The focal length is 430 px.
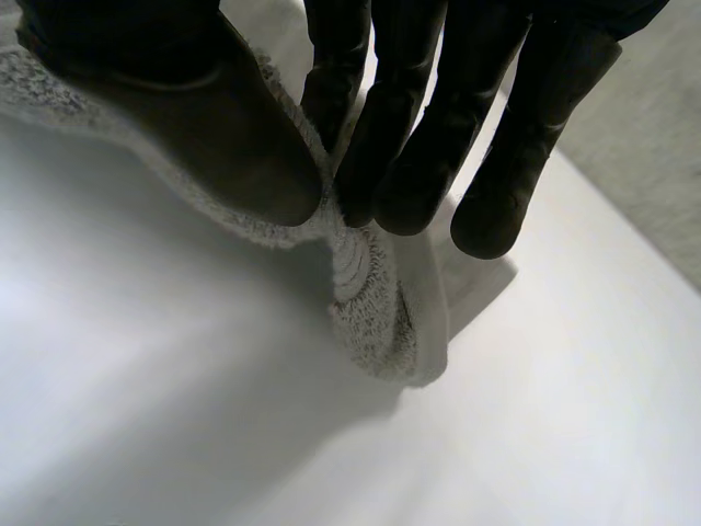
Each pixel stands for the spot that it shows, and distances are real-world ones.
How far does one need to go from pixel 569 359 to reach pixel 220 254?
306mm

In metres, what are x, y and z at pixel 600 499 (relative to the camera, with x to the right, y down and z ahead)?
(0.182, 0.172, 0.306)

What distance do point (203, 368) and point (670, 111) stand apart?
0.654 meters

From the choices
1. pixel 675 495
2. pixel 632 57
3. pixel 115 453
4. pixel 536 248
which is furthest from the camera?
pixel 632 57

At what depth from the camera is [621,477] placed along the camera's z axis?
329mm

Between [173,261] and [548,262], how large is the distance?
370 mm

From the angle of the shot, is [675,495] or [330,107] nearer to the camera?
[330,107]

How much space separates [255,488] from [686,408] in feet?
1.453

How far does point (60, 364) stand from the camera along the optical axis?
0.653ft

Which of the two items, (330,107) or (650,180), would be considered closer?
(330,107)

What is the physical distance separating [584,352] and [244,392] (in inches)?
12.43

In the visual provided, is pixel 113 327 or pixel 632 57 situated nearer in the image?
pixel 113 327

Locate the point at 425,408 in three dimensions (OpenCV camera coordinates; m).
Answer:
(0.051, 0.096, 0.277)

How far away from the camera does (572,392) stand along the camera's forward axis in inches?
13.91

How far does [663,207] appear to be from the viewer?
602 mm

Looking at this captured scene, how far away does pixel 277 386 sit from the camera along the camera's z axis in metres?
0.239

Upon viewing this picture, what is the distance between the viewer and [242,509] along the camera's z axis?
0.201 m

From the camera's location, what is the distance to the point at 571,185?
610mm

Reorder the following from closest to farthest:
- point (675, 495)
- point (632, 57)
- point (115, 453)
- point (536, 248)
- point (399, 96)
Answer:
point (399, 96) < point (115, 453) < point (675, 495) < point (536, 248) < point (632, 57)

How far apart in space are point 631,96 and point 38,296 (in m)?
0.704

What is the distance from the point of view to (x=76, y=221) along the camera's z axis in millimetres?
235

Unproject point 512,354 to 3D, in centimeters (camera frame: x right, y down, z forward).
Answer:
(13.2, 7.6, 34.3)

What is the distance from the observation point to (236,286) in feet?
0.849
